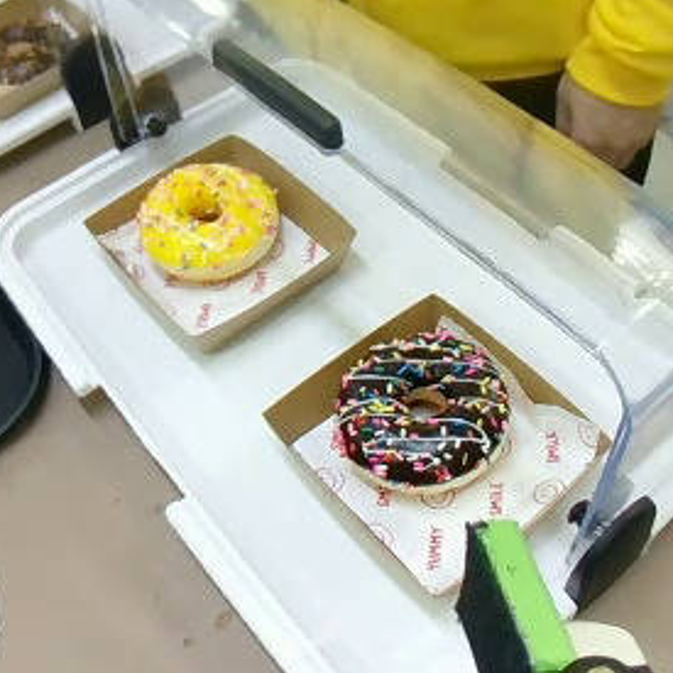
Suppose the yellow donut at column 209, row 221 and the sprinkled donut at column 424, row 405 swapped spots. In the image, which side of the sprinkled donut at column 424, row 405 would the yellow donut at column 209, row 221 then be on: right or left?
Answer:
Right
In image pixel coordinates, with x growing rightward, does the yellow donut at column 209, row 221 have a larger x value than the sprinkled donut at column 424, row 405?
Answer:
No
